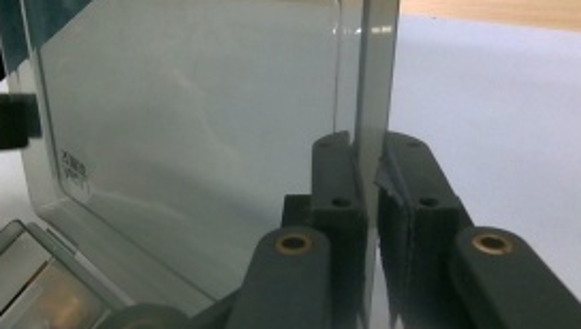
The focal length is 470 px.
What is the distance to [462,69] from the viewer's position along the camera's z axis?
0.784 ft

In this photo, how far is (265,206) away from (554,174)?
121 millimetres

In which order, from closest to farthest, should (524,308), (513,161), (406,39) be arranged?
(524,308), (513,161), (406,39)

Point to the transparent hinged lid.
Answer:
(195,90)

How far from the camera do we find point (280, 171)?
5.87 inches

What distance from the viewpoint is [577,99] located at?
201 millimetres

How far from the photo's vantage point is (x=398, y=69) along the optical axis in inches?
10.19

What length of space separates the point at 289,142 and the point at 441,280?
7.6 cm

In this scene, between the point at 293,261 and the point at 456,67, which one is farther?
the point at 456,67

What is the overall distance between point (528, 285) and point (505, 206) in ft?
0.450

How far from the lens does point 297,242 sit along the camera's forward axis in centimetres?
7.3

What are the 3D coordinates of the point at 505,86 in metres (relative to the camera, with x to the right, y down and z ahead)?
(0.106, -0.039, 0.221)

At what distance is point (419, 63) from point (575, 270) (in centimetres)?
13.8

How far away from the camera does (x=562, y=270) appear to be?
0.162 meters

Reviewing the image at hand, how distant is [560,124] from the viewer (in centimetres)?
19.6

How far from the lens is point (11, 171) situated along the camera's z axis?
1.175ft

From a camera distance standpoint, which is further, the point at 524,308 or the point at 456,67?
the point at 456,67

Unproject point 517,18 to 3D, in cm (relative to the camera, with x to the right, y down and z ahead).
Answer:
(14.3, -9.2, 27.7)
